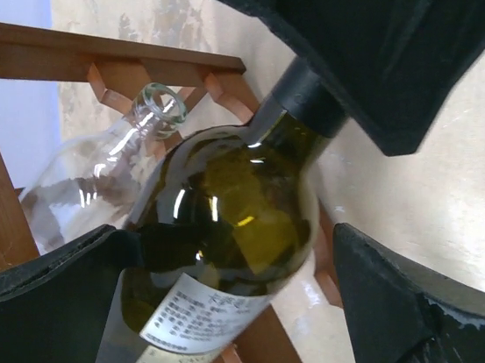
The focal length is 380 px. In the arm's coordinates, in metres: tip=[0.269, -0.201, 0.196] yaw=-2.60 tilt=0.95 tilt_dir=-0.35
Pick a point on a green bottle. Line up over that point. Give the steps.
Green bottle: pixel (224, 215)
Where the gripper would land: (227, 233)
Gap right in the picture ≈ 0.012 m
Gap up in the picture ≈ 0.013 m
Picture right, in the arm's axes = (cos(yaw), sin(yaw)) = (cos(-2.60), sin(-2.60)) = (-0.857, -0.516)
Picture up, in the arm's axes = (-sin(yaw), cos(yaw)) = (0.516, -0.857)
Move = gap right × picture right + gap up × picture up = 0.012 × (-0.857, -0.516) + 0.013 × (0.516, -0.857) = (-0.004, -0.017) m
Goal = tip + move = (0.269, -0.201) + (-0.004, -0.017) = (0.265, -0.218) m
Distance to move = √((-0.004)² + (-0.017)²) = 0.017 m
Lined up before the move (within 0.02 m)? 0.017 < 0.02, so yes
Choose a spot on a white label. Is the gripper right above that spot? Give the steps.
White label: pixel (201, 317)
Where the gripper would land: (227, 233)
Gap right in the picture ≈ 0.003 m
Gap up in the picture ≈ -0.028 m
Picture right, in the arm's axes = (cos(yaw), sin(yaw)) = (cos(-2.60), sin(-2.60)) = (-0.857, -0.516)
Picture up, in the arm's axes = (-sin(yaw), cos(yaw)) = (0.516, -0.857)
Move = gap right × picture right + gap up × picture up = 0.003 × (-0.857, -0.516) + (-0.028) × (0.516, -0.857) = (-0.017, 0.022) m
Goal = tip + move = (0.269, -0.201) + (-0.017, 0.022) = (0.252, -0.179) m
Distance to move = √((-0.017)² + 0.022²) = 0.028 m
Lined up (within 0.02 m)? 0.028 ≥ 0.02, so no
